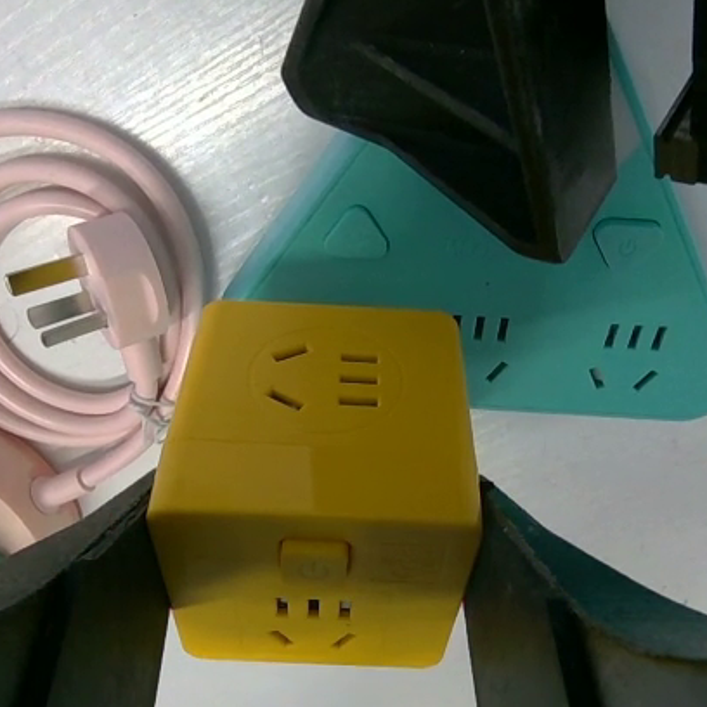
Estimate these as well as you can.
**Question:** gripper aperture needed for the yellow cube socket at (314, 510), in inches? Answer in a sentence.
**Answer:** From the image, the width of the yellow cube socket at (314, 510) is estimated at 2.2 inches.

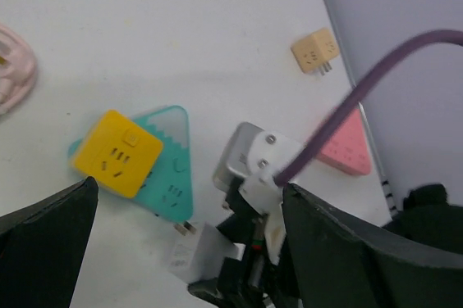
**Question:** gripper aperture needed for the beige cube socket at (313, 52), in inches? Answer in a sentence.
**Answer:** From the image, the width of the beige cube socket at (313, 52) is estimated at 3.0 inches.

